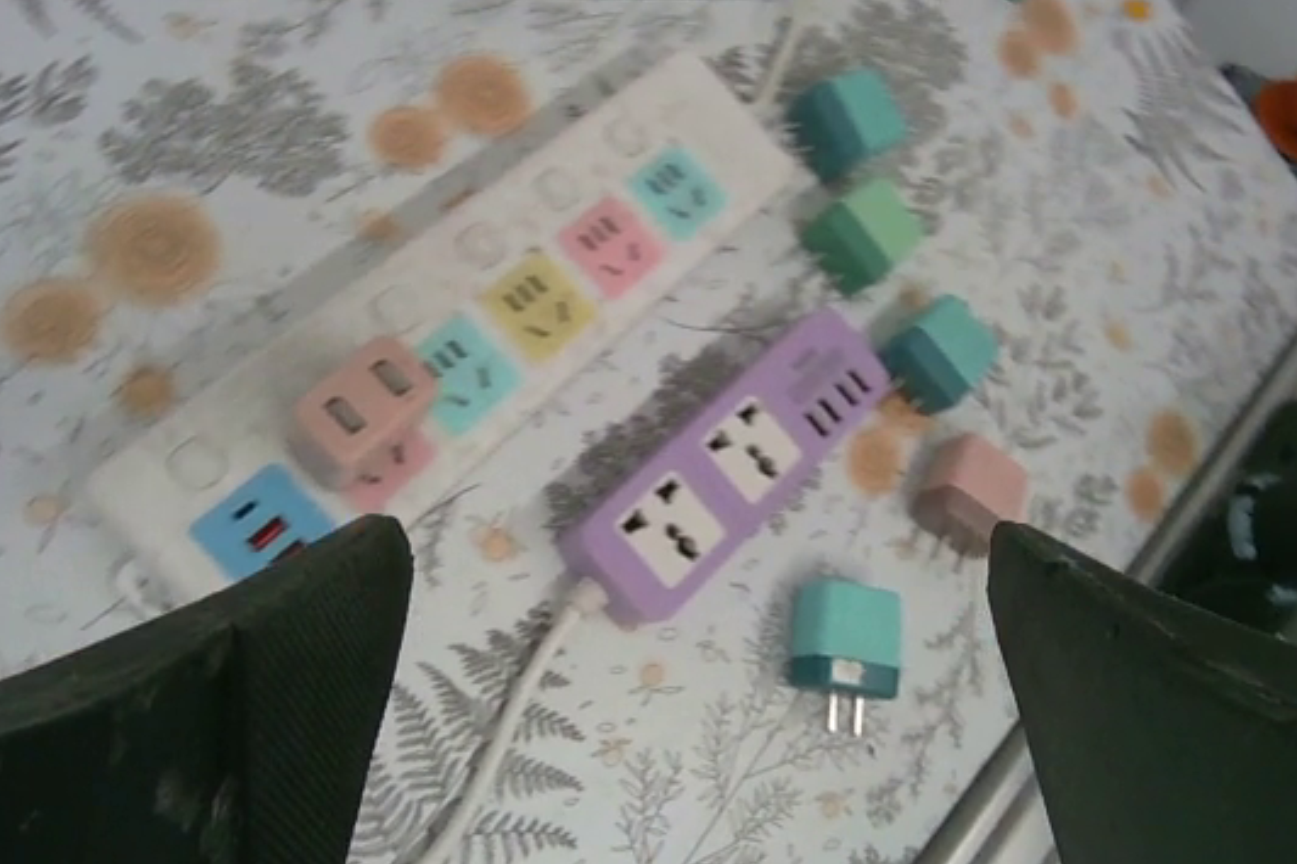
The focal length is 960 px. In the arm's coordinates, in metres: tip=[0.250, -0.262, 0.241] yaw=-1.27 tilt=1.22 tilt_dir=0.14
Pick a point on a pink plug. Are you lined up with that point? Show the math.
Pink plug: at (974, 487)
Where the gripper would land if it went straight down: (452, 649)
Gap right in the picture ≈ 0.224 m
Gap up in the picture ≈ 0.077 m
Picture right, in the arm's axes = (cos(yaw), sin(yaw)) = (cos(-1.27), sin(-1.27)) = (0.296, -0.955)
Picture up, in the arm's axes = (-sin(yaw), cos(yaw)) = (0.955, 0.296)
Move = gap right · picture right + gap up · picture up = 0.224 · (0.296, -0.955) + 0.077 · (0.955, 0.296) = (0.140, -0.191) m
Target = tip + move = (0.250, -0.262) + (0.140, -0.191) = (0.390, -0.453) m
Length of the move = √(0.140² + (-0.191)²) = 0.237 m
Lined up (within 0.02 m)? 0.237 ≥ 0.02, so no
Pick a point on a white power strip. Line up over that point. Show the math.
White power strip: at (558, 256)
Where the gripper would land if it went straight down: (452, 649)
Gap right in the picture ≈ 0.023 m
Gap up in the picture ≈ 0.148 m
Picture right, in the arm's axes = (cos(yaw), sin(yaw)) = (cos(-1.27), sin(-1.27)) = (0.296, -0.955)
Picture up, in the arm's axes = (-sin(yaw), cos(yaw)) = (0.955, 0.296)
Move = gap right · picture right + gap up · picture up = 0.023 · (0.296, -0.955) + 0.148 · (0.955, 0.296) = (0.148, 0.022) m
Target = tip + move = (0.250, -0.262) + (0.148, 0.022) = (0.398, -0.240) m
Length of the move = √(0.148² + 0.022²) = 0.150 m
Lined up already (within 0.02 m)? 0.150 ≥ 0.02, so no
